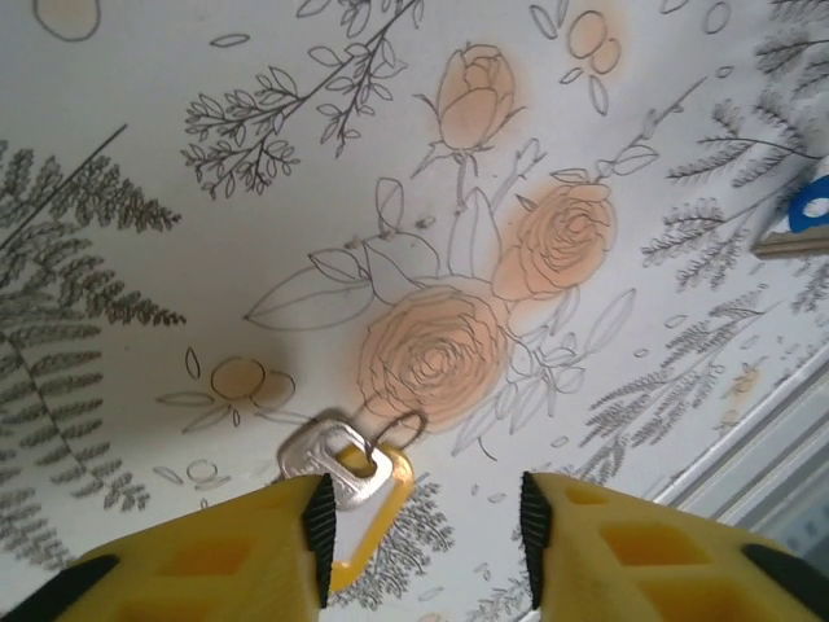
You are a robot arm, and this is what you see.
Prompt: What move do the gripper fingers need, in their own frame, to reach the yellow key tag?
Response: Left by 0.011 m, down by 0.032 m, forward by 0.028 m.

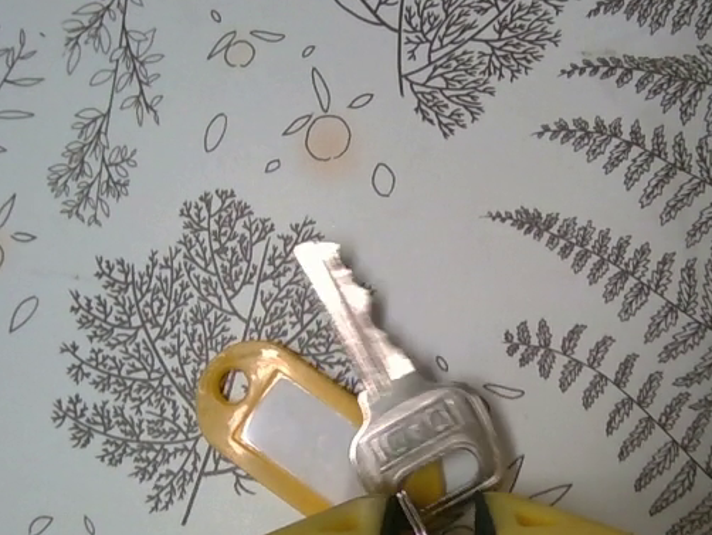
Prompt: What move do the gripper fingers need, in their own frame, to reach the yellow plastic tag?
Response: Left by 0.027 m, up by 0.010 m, forward by 0.012 m.

